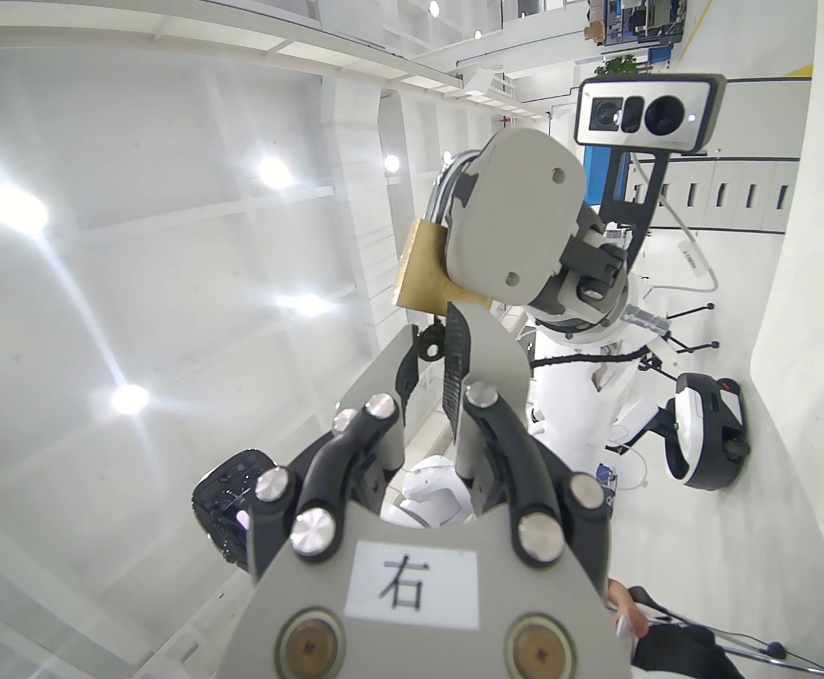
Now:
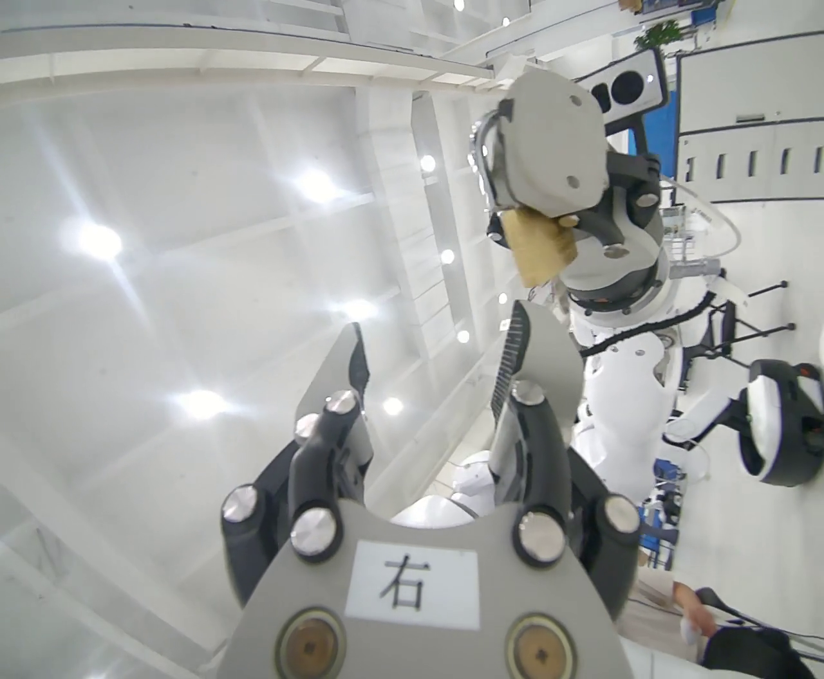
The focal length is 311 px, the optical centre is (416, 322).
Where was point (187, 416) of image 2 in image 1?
[112, 411]
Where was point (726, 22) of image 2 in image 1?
[679, 62]
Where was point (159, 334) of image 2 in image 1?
[83, 319]
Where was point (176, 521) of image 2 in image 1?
[97, 526]
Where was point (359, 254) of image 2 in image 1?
[315, 248]
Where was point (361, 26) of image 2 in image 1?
[333, 15]
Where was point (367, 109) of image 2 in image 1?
[333, 100]
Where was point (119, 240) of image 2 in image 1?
[46, 211]
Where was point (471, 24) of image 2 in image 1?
[444, 31]
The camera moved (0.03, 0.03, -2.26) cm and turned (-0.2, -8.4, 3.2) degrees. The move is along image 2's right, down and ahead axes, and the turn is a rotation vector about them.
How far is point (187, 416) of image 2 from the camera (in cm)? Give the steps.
Same point in image 1: (112, 411)
Lens distortion: too large to triangulate
Depth by eye: about 300.9 cm
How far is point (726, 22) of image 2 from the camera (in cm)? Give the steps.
Same point in image 1: (679, 62)
Lens distortion: too large to triangulate
Depth by eye: about 304.6 cm
